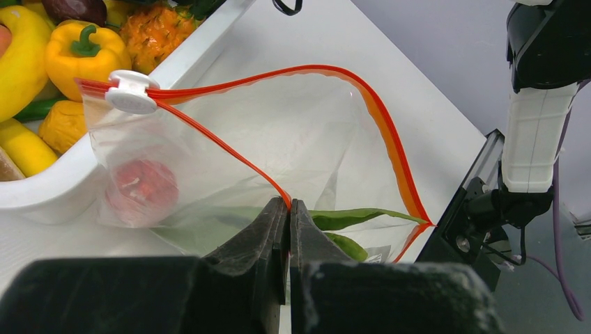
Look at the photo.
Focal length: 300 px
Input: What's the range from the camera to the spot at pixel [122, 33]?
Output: 35.0 centimetres
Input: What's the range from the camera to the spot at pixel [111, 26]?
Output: 36.5 centimetres
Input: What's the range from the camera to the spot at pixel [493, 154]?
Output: 69.9 centimetres
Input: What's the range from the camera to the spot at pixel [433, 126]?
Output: 66.1 centimetres
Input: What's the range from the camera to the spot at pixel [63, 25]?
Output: 31.5 centimetres
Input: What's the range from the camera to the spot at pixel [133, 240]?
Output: 32.9 centimetres
